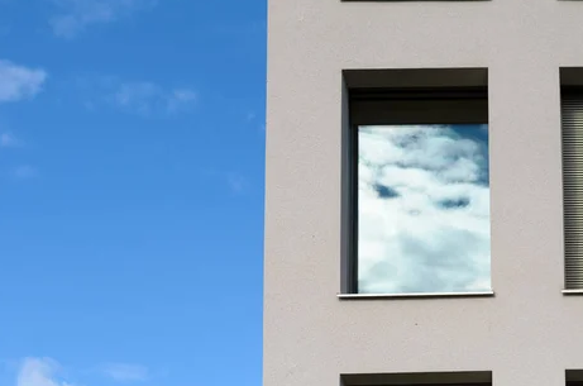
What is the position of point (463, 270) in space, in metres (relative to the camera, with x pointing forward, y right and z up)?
(17.16, 2.05, -0.92)

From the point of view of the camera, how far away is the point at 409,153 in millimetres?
17808

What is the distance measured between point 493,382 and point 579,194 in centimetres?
269

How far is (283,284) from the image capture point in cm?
1664

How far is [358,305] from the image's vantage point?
16.5 meters

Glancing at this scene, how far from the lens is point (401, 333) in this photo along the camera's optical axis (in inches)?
645

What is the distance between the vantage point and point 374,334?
1640 cm

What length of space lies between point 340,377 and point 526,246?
2.66 m

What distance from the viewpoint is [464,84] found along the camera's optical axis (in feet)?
58.2

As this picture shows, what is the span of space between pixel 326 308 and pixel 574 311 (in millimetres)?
2829

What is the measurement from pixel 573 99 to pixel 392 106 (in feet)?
7.32

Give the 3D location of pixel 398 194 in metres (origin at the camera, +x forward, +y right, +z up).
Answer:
(17.60, 1.32, -0.02)

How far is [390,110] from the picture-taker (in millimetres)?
18010

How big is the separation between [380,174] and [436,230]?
101 centimetres

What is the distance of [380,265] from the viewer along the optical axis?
56.8 feet

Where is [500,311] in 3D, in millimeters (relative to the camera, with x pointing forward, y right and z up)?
(16425, 2383, -1358)

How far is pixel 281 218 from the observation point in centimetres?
1686

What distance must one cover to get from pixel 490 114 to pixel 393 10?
5.71ft
